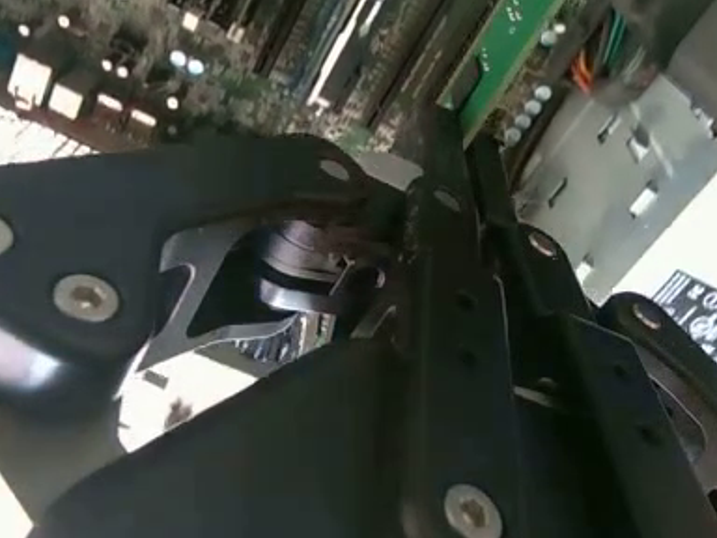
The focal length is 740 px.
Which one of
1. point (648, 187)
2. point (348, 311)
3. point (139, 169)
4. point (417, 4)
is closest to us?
point (139, 169)

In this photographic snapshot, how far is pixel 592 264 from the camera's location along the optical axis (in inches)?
11.10

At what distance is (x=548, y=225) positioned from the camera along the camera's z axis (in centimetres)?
33.4

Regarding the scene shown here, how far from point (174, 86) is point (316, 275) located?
0.974ft

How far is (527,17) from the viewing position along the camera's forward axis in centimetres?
15.6

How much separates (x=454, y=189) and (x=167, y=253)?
2.25 inches

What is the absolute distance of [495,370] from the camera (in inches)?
3.39

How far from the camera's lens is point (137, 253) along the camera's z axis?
3.33 inches

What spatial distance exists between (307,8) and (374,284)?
269 millimetres

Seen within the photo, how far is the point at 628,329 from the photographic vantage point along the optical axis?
117 mm

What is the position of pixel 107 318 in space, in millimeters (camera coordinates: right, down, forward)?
(-25, 5, 76)

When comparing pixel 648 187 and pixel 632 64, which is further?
pixel 632 64

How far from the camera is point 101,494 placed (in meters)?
0.064

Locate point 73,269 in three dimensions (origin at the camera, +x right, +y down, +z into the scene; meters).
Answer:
(-0.030, 0.000, 0.079)

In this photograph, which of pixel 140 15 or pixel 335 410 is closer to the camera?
pixel 335 410

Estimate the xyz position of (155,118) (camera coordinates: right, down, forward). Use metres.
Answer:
(-0.105, -0.078, 0.385)

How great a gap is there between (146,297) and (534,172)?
12.39 inches

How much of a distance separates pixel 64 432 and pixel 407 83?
12.55 inches

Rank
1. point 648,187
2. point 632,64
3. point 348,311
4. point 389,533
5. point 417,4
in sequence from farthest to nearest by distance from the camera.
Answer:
point 417,4 > point 632,64 > point 648,187 > point 348,311 > point 389,533

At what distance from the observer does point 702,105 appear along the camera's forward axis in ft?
0.762

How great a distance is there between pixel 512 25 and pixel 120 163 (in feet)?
0.330

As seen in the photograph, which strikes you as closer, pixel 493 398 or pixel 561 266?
pixel 493 398

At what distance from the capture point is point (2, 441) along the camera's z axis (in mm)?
72
